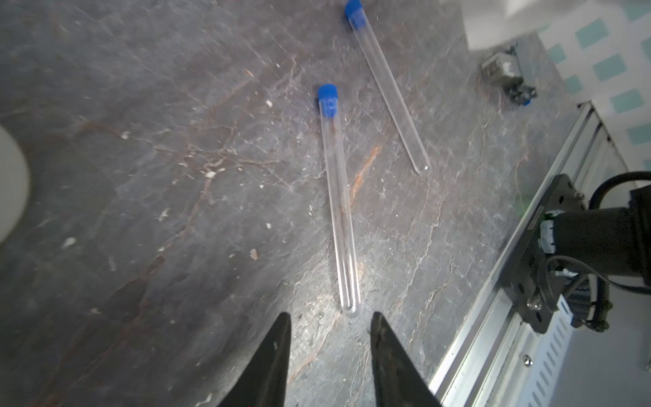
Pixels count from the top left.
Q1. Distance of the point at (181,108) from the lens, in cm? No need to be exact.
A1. ~14 cm

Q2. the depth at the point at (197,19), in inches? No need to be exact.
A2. ~6 in

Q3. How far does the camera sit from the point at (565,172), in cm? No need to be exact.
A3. ~32 cm

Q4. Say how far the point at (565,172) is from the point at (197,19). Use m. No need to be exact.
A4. ~0.46 m

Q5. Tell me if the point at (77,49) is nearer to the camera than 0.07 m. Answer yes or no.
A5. No

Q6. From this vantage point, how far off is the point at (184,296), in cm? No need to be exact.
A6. ~13 cm

